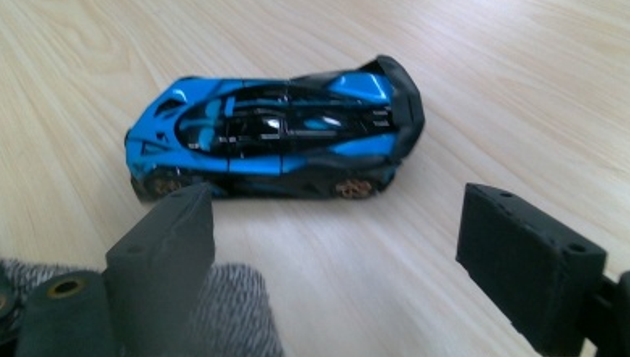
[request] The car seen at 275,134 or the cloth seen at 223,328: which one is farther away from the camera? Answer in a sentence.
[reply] The farther one is the car.
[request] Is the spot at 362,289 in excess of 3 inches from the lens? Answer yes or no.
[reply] Yes
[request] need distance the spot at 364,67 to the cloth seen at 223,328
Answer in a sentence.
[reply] My estimate is 5.5 inches.
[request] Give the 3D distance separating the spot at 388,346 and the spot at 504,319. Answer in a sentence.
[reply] That's roughly 1.9 inches.
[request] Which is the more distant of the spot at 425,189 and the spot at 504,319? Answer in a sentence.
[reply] The spot at 425,189, it's more distant.
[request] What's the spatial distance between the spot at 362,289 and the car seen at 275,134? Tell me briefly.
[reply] roughly 3.1 inches
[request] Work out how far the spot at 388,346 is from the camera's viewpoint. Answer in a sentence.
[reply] Its depth is about 5.5 inches.
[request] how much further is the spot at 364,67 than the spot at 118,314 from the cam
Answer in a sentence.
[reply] It's 4.8 inches farther away.
